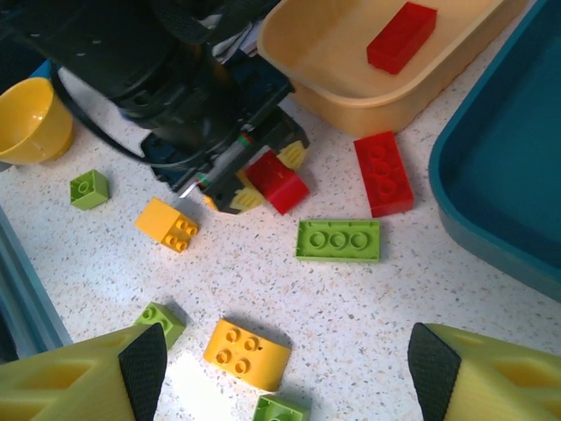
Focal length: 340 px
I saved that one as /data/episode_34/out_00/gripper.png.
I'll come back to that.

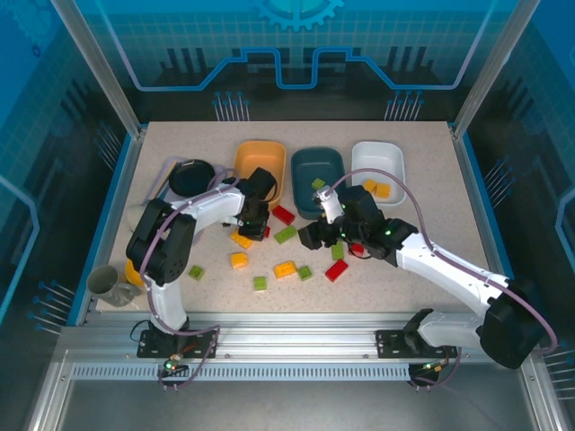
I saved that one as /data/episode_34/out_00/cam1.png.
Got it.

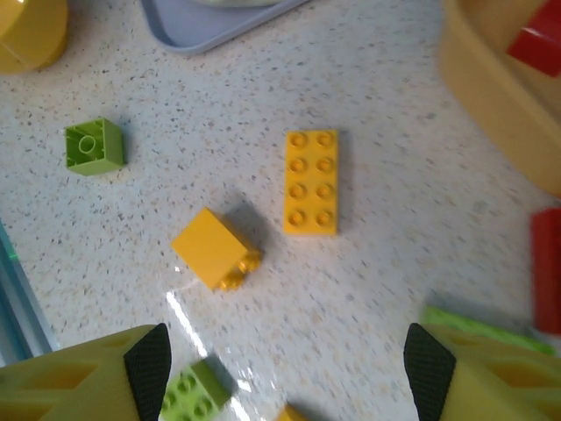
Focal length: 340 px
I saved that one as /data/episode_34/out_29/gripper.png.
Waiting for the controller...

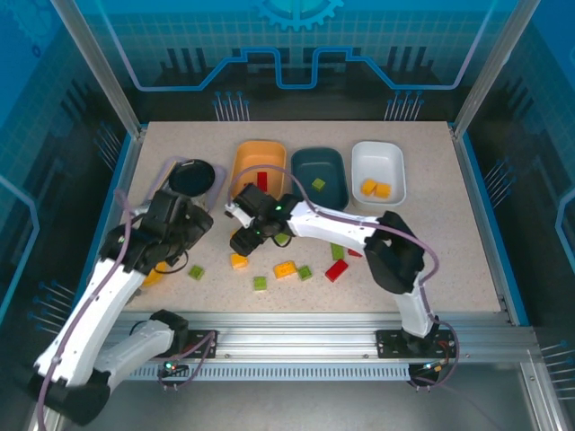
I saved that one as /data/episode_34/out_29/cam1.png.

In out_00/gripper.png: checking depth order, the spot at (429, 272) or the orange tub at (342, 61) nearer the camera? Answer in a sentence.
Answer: Of the spot at (429, 272) and the orange tub at (342, 61), the one in front from the camera's view is the spot at (429, 272).
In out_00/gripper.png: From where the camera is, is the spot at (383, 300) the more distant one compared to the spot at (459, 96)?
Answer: no
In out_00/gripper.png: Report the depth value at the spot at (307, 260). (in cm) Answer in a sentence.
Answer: From the lens, the spot at (307, 260) is about 27.8 cm away.
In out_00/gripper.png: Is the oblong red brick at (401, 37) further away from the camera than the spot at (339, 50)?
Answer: no
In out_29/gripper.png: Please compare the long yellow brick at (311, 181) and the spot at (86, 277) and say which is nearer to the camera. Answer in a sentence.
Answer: Of the long yellow brick at (311, 181) and the spot at (86, 277), the one in front from the camera's view is the long yellow brick at (311, 181).
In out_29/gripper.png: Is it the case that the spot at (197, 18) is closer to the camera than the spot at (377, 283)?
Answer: no
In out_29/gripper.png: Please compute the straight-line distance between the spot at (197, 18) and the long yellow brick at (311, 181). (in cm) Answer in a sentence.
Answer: Measured point to point, the spot at (197, 18) and the long yellow brick at (311, 181) are 16.2 cm apart.
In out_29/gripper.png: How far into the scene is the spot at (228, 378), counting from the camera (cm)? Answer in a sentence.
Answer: The spot at (228, 378) lies at roughly 21.4 cm from the camera.
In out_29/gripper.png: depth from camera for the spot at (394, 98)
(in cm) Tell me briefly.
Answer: The depth of the spot at (394, 98) is 22.2 cm.
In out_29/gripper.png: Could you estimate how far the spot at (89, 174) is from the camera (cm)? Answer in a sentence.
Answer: The camera sees the spot at (89, 174) at a depth of 25.1 cm.
